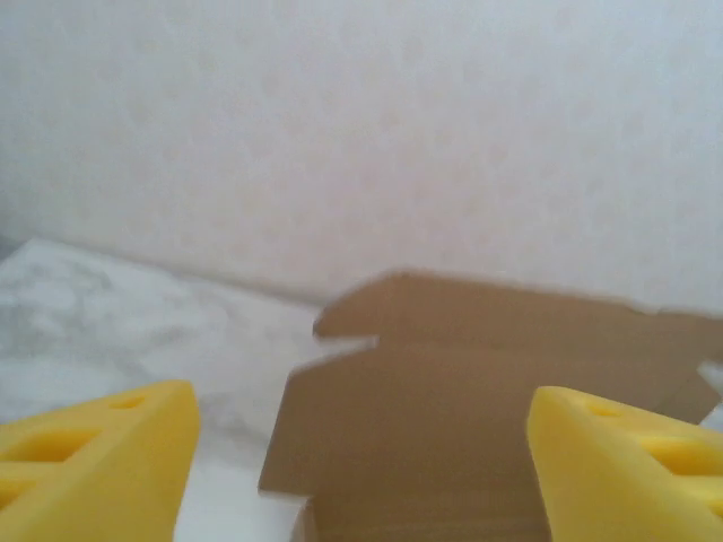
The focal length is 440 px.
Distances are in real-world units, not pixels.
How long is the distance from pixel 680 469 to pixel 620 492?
1.6 cm

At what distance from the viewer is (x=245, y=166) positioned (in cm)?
49.8

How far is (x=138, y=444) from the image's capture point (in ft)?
0.235

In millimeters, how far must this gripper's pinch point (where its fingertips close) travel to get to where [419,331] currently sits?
154

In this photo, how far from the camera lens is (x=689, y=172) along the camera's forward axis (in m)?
0.502

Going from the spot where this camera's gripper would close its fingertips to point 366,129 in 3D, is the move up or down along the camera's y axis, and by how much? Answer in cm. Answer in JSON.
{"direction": "up", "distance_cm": 18.0}

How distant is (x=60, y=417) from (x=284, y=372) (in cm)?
42.6

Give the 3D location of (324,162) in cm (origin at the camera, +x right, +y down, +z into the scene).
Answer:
(-3.9, -12.0, 49.5)

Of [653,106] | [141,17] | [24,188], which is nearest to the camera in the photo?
[141,17]

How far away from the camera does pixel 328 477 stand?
30.6cm

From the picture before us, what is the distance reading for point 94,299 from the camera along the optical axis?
491 millimetres

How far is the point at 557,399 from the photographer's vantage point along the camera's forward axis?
3.25 inches

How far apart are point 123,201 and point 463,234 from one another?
1.353ft

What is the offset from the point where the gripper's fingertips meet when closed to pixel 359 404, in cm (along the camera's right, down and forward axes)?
(-0.1, 5.3, 17.5)

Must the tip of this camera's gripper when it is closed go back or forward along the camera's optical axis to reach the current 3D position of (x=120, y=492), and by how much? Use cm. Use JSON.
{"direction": "back", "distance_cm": 2.9}

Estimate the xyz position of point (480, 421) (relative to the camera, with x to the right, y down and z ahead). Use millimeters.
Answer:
(85, 108, 311)

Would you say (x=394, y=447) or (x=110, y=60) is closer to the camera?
(x=394, y=447)

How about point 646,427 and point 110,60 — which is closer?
point 646,427

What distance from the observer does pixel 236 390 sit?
1.473 feet

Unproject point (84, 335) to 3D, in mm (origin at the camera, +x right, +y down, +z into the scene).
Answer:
(-281, 68, 447)

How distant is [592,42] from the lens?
425 mm

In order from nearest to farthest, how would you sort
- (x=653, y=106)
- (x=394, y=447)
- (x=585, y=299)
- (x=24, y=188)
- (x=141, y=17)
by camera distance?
(x=585, y=299) < (x=394, y=447) < (x=141, y=17) < (x=653, y=106) < (x=24, y=188)

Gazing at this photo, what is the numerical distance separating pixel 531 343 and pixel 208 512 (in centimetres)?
27.8

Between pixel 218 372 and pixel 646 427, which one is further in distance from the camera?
pixel 218 372

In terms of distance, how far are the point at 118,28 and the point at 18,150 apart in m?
0.191

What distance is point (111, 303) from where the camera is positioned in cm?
49.4

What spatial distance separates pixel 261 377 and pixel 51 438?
0.413 m
